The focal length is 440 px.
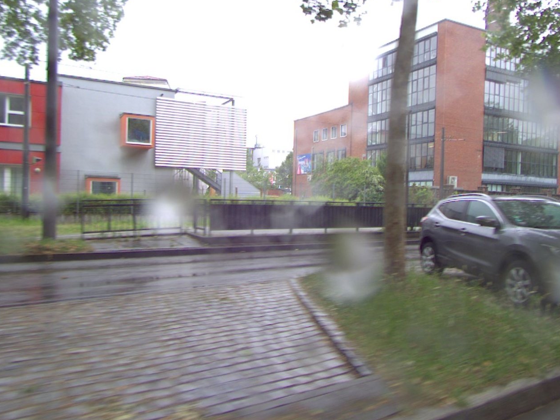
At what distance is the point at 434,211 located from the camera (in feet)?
28.2

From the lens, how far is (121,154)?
25.2 metres

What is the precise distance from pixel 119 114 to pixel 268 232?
605 inches

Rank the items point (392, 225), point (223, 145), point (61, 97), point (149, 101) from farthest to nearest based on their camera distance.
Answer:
point (223, 145) > point (149, 101) > point (61, 97) > point (392, 225)

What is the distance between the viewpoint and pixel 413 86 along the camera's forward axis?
20.3 feet

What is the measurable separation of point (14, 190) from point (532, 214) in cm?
1900

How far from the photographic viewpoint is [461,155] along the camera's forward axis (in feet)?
142

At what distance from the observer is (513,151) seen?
1872 inches

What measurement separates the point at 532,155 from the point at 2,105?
53820 mm

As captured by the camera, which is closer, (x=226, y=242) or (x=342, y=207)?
(x=226, y=242)

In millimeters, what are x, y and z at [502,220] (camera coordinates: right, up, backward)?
(3274, -146, -6762)

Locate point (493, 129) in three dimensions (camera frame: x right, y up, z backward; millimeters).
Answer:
(21421, 7777, -45729)

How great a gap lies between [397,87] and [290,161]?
206 ft

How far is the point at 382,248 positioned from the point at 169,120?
22375mm

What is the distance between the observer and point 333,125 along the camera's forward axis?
6181cm

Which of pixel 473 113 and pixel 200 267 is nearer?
pixel 200 267

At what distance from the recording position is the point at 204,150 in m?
27.5

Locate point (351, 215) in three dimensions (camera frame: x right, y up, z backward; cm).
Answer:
(248, -18, -1557)

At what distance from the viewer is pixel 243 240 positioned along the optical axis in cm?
1229

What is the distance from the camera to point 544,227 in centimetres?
609

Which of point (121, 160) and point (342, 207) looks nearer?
point (342, 207)

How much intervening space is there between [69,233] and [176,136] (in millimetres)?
16935

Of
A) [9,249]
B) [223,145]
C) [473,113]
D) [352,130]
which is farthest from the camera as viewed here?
[352,130]
